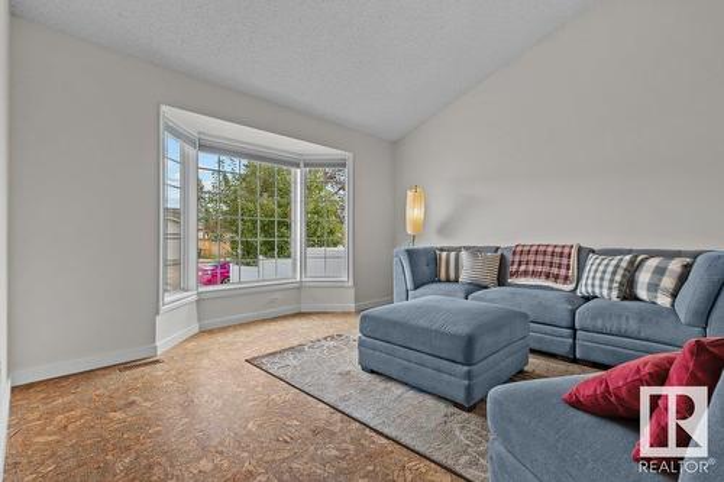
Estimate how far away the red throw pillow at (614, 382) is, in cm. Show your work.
Edges: (563, 402), (678, 354)
Physical span ≈ 34.4 cm
Apparent span = √((678 − 563)² + (402 − 354)²) = 125 px
Focal length ≈ 360 px
Distance = focal length × physical span / apparent span = 360 × 34.4 / 125 = 99.1 cm
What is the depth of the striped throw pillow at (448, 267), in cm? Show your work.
Edges: (448, 250), (448, 282)
Physical span ≈ 35.5 cm
Apparent span = 282 − 250 = 32 px
Distance = focal length × physical span / apparent span = 360 × 35.5 / 32 = 399.4 cm
